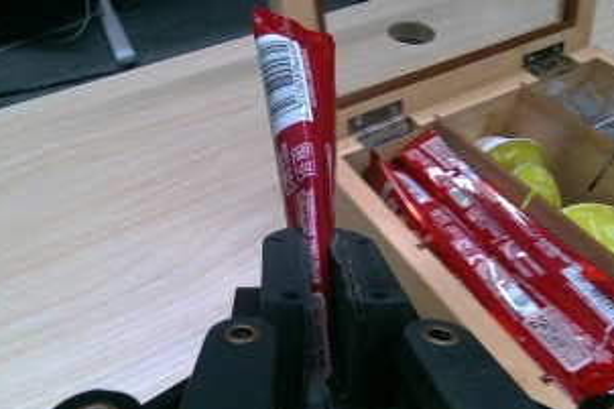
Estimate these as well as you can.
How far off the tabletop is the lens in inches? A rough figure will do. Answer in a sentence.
It's 9 inches up.
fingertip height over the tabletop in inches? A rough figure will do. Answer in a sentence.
The drop is 5 inches.
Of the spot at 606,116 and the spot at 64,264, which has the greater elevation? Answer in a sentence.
The spot at 606,116 is higher.
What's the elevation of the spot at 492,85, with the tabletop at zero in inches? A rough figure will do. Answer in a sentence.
It's 3 inches up.
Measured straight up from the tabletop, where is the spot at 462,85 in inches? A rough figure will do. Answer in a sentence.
Its height is 3 inches.
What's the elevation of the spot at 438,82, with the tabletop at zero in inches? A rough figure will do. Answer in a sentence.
It's 3 inches up.
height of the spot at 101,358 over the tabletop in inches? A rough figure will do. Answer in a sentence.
Its height is 0 inches.
